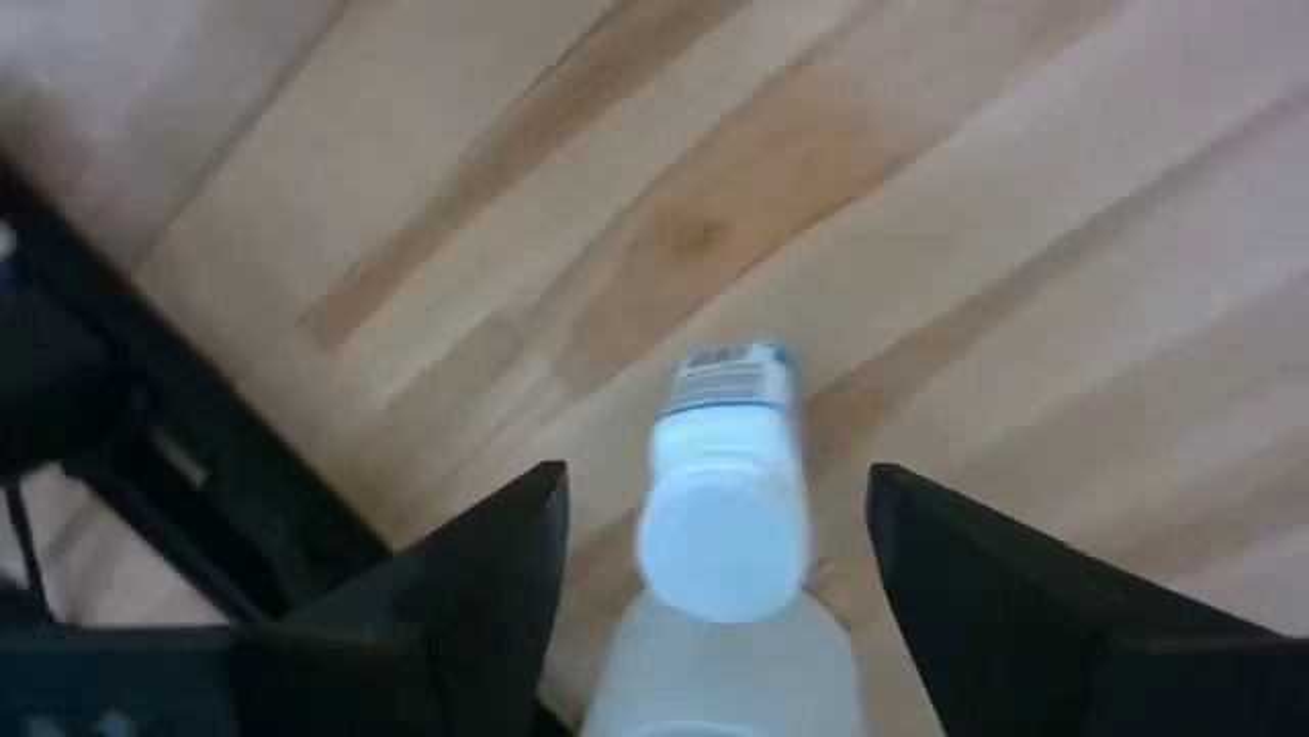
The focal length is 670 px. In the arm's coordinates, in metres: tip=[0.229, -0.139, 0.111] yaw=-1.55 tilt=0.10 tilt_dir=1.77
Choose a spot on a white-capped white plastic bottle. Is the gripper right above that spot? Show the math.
White-capped white plastic bottle: pixel (725, 502)
Spot straight below the gripper: (728, 306)
Error right in the picture ≈ 0.001 m
Error up in the picture ≈ -0.026 m
Picture right, in the arm's axes = (cos(yaw), sin(yaw)) = (cos(-1.55), sin(-1.55)) = (0.021, -1.000)
Picture up, in the arm's axes = (-sin(yaw), cos(yaw)) = (1.000, 0.021)
Move = error right × picture right + error up × picture up = 0.001 × (0.021, -1.000) + (-0.026) × (1.000, 0.021) = (-0.026, -0.002) m
Goal = tip + move = (0.229, -0.139) + (-0.026, -0.002) = (0.203, -0.141) m
Distance to move = √((-0.026)² + (-0.002)²) = 0.026 m
Lined up (within 0.02 m)? 0.026 ≥ 0.02, so no
